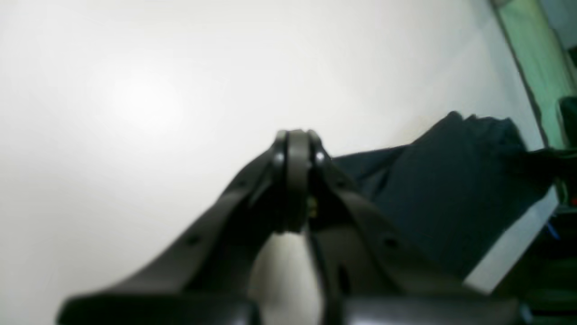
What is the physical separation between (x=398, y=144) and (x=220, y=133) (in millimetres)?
176

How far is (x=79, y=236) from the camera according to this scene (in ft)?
0.36

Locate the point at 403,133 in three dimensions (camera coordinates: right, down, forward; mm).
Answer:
(115, -33, 255)

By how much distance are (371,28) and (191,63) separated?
0.20 metres

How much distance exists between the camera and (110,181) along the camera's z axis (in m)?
0.12

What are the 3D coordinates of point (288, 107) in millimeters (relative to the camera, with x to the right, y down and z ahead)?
(-4, -44, 189)

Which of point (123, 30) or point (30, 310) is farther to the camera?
point (123, 30)

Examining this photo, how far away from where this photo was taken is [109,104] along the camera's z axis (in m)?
0.13

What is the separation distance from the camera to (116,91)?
0.430 ft

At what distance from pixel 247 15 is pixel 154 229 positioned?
16.4 centimetres

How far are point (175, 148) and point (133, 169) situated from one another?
0.02 meters

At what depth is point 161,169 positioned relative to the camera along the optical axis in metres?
0.13

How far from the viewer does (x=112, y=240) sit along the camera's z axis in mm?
116

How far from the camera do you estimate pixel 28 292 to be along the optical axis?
100 mm

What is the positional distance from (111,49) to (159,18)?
37mm

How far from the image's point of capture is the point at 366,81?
245 millimetres

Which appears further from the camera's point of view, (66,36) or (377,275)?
(66,36)

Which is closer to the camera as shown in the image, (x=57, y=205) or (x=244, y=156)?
(x=57, y=205)

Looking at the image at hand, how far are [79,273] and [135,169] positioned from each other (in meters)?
0.05

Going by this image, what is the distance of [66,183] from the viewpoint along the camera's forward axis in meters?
0.11

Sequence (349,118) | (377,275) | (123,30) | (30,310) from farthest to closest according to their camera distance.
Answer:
(349,118) → (123,30) → (30,310) → (377,275)

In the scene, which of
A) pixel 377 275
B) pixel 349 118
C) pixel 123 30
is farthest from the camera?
pixel 349 118

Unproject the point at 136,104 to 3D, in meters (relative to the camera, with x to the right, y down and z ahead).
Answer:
(-0.087, -0.033, 0.134)
